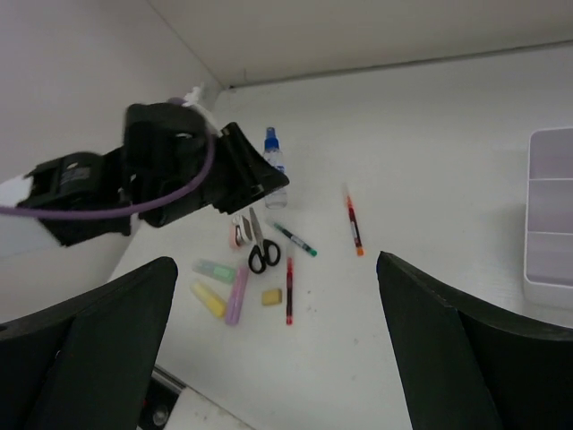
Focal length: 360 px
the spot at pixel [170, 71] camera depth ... 936 mm
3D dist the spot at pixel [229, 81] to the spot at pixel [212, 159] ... 753 mm
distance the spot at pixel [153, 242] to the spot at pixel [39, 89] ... 391 mm
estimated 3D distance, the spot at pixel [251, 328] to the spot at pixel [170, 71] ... 721 mm
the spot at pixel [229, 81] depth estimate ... 1026 mm
